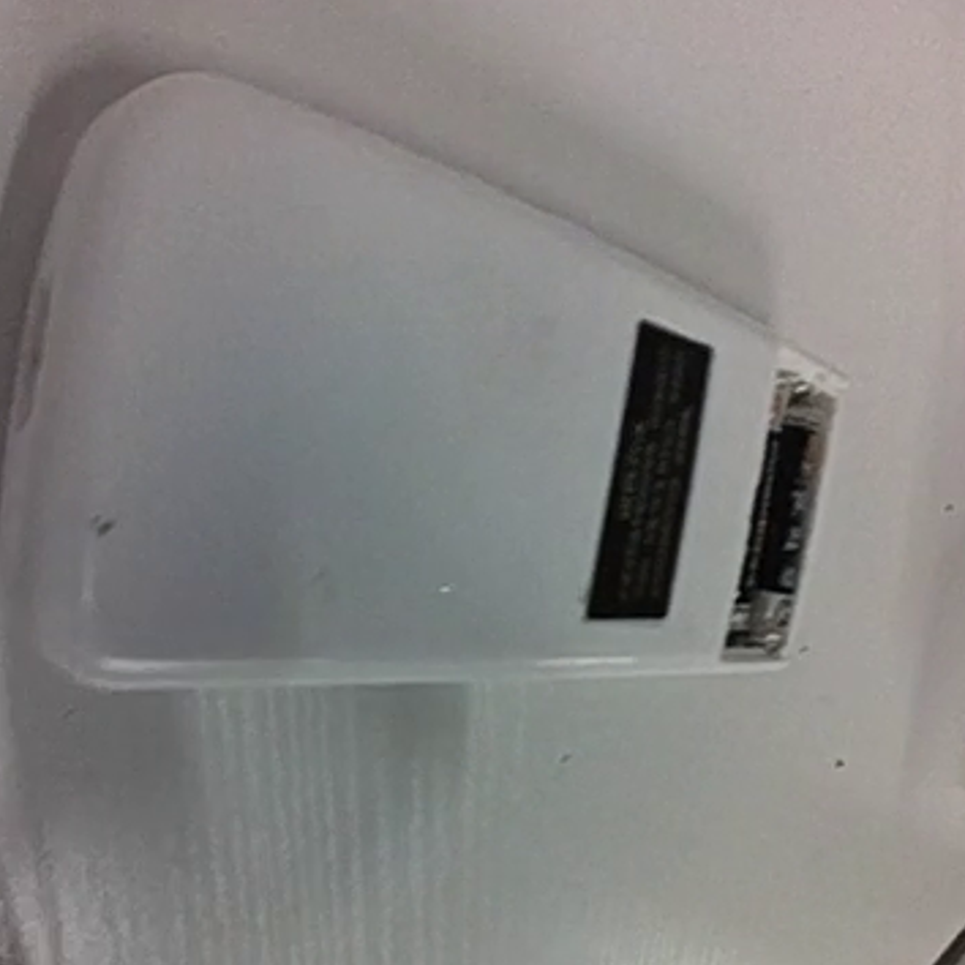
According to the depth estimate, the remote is 3 inches from the camera.
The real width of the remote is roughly 2 inches.
